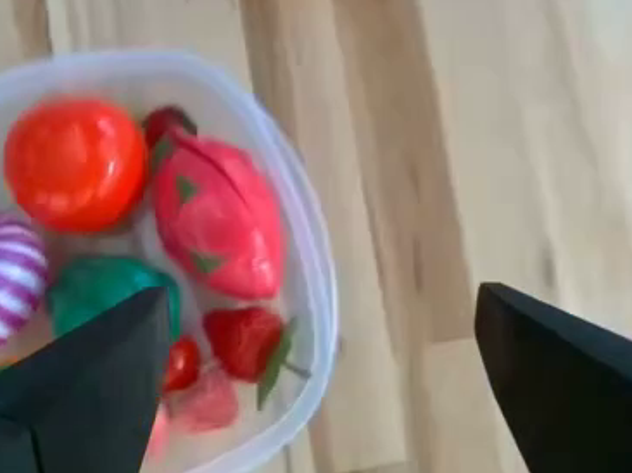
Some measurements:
Query: Edge to edge, how wide is the red tomato at (76, 149)? Reply in plain English.
Result: About 4.9 centimeters, judging by the image.
Query: What's the depth to the green toy pepper? Reply in plain English.
Result: Looks like 20.1 centimeters.
Query: Please report the distance between the lens and the small strawberry at (249, 332). Reply in plain English.
Result: Its depth is about 21.3 centimeters.
